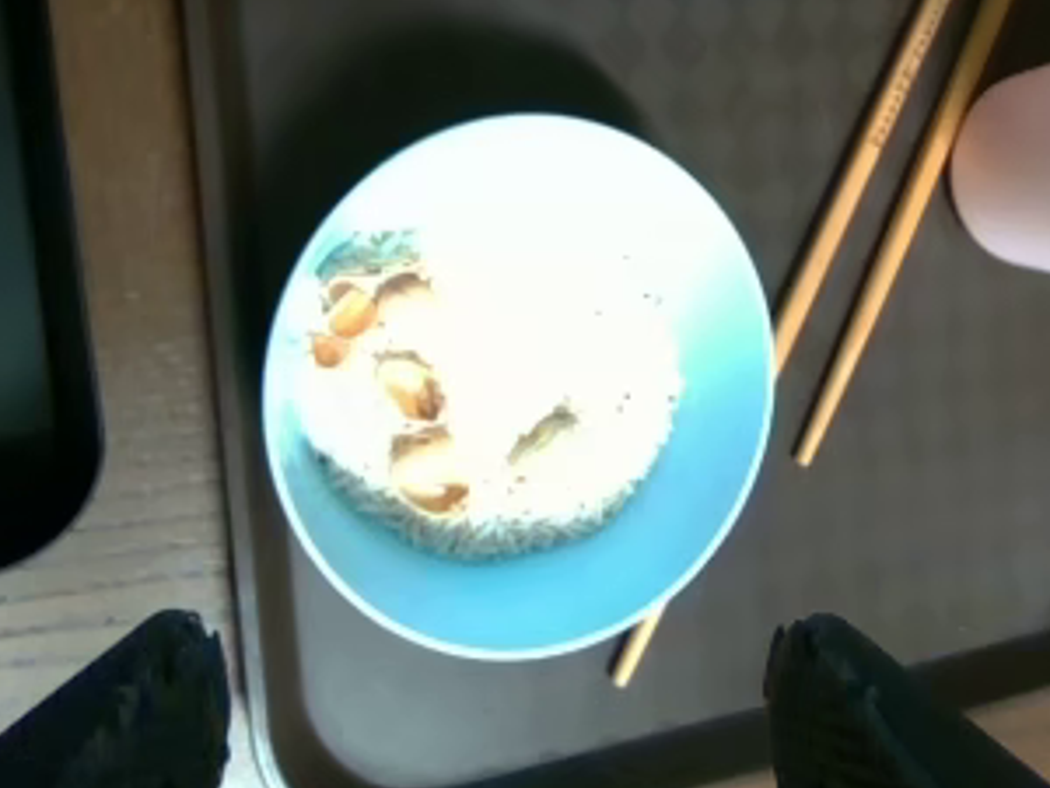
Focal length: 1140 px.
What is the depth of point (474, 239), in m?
0.277
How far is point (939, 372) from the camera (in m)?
0.345
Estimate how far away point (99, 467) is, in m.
0.233
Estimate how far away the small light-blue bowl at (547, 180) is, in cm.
25.6
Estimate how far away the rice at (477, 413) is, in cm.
28.1
